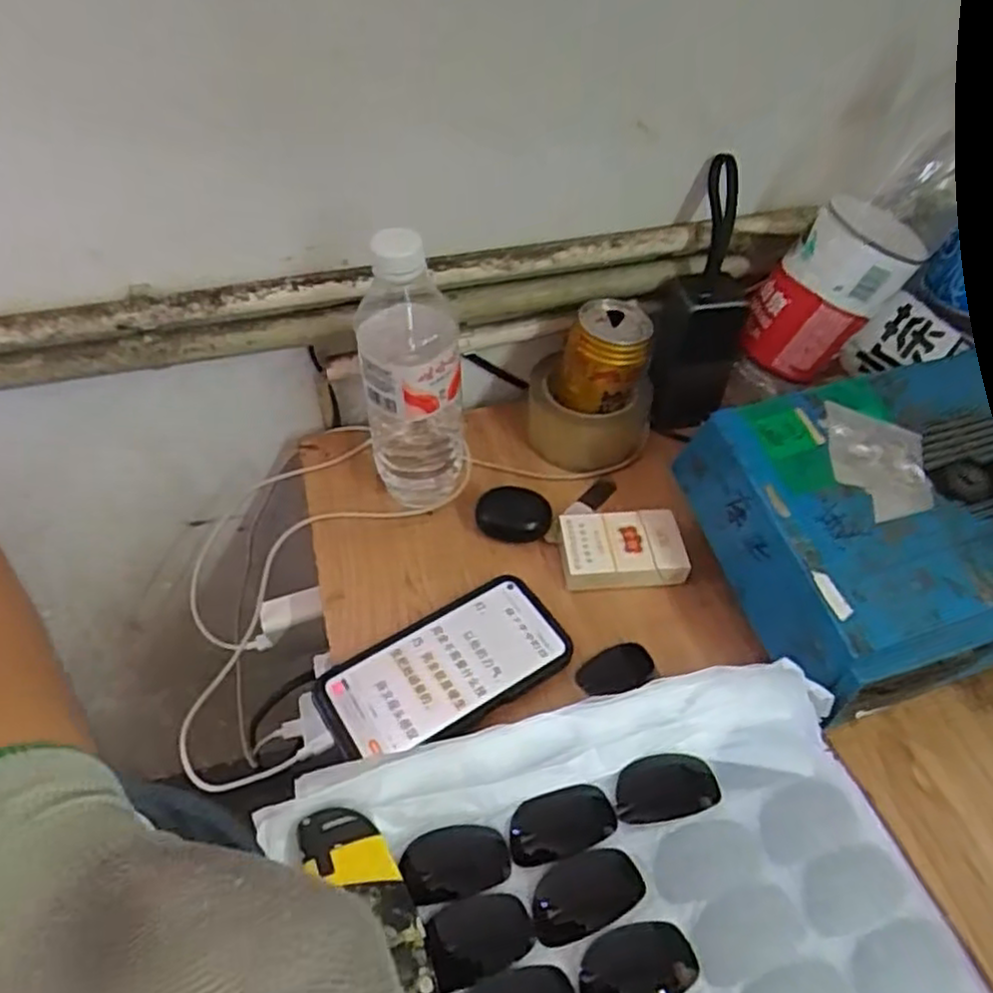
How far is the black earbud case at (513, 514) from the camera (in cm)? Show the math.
Edges: (474, 514), (552, 514)
Physical size across the line of sight ≈ 6.1 cm
Apparent size = 552 − 474 = 78 px
Focal length ≈ 740 px
Depth = focal length × physical size / apparent size = 740 × 6.1 / 78 = 57.9 cm
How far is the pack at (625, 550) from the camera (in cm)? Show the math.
Edges: (560, 553), (685, 545)
Physical size across the line of sight ≈ 9.4 cm
Apparent size = √((685 − 560)² + (553 − 545)²) = 125 px
Depth = focal length × physical size / apparent size = 740 × 9.4 / 125 = 55.6 cm
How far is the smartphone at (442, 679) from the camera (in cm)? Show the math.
Edges: (330, 735), (551, 615)
Physical size across the line of sight ≈ 16.8 cm
Apparent size = √((551 − 330)² + (735 − 615)²) = 251 px
Depth = focal length × physical size / apparent size = 740 × 16.8 / 251 = 49.5 cm
